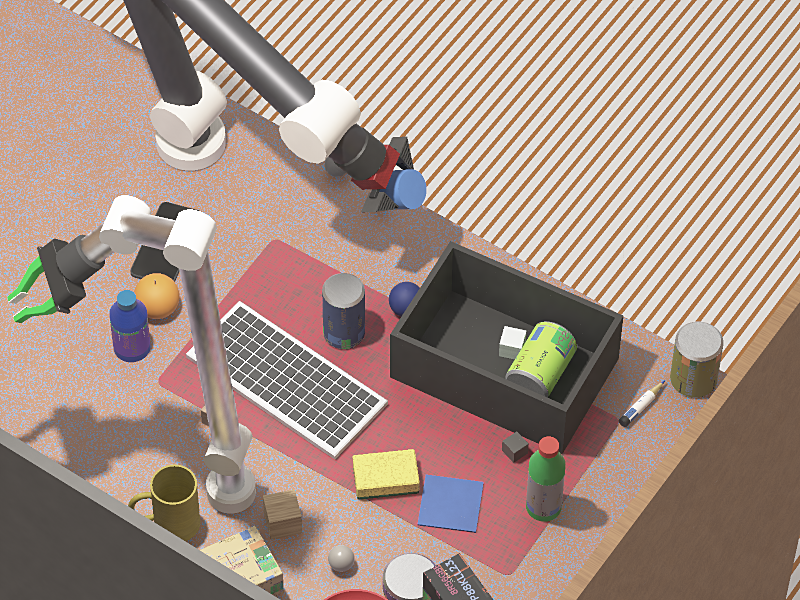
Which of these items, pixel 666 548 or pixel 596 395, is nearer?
pixel 666 548

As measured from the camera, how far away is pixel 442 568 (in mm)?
4527

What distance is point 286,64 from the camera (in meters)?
4.76

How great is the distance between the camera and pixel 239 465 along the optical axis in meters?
4.65

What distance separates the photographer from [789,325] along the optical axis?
433.2cm

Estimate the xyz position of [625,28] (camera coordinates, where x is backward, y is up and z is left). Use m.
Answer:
(-6.252, 0.540, -0.449)

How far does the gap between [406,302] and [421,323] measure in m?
0.04

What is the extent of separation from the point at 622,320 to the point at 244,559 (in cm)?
69.8

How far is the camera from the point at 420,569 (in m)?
4.67

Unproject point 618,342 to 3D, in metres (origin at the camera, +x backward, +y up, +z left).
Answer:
(-4.874, -0.066, -0.339)

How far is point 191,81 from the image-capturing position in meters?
5.02

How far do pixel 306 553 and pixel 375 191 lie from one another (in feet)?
1.87

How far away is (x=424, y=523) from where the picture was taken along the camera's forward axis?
15.578ft

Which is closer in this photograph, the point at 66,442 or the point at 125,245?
the point at 125,245

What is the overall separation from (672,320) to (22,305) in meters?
1.41

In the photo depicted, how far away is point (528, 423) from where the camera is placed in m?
4.80

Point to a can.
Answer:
(543, 358)

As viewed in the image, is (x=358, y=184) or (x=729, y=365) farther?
(x=729, y=365)

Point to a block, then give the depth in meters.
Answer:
[515, 447], 4.797 meters
